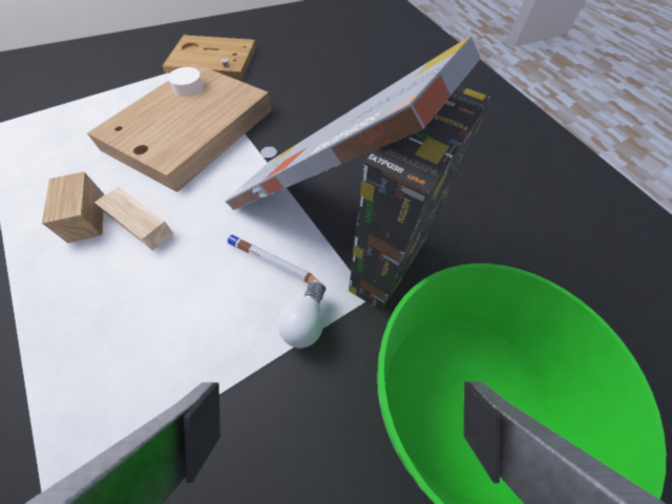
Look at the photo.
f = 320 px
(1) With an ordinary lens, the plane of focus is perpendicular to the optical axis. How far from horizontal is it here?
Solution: About 31 degrees.
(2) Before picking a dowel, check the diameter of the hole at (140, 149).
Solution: About 17 millimetres.
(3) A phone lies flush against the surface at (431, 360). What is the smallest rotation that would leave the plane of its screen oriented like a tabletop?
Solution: About 0 degrees.
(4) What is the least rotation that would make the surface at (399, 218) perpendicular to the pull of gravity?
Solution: About 90 degrees.
